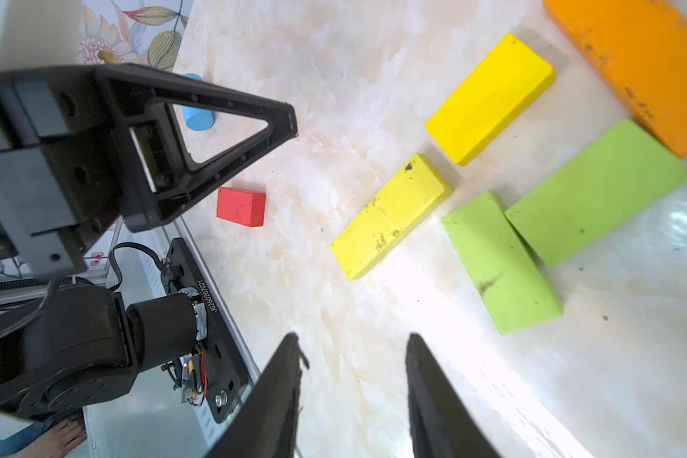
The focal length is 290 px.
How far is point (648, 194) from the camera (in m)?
0.115
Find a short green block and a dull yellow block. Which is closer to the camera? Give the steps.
Short green block: at (522, 301), depth ≈ 13.8 cm
Dull yellow block: at (417, 188), depth ≈ 17.2 cm
Depths: 13.8 < 17.2
Closer: short green block
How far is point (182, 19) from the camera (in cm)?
43.7
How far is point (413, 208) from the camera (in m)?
0.173
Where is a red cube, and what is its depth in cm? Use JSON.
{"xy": [240, 204], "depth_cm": 28.0}
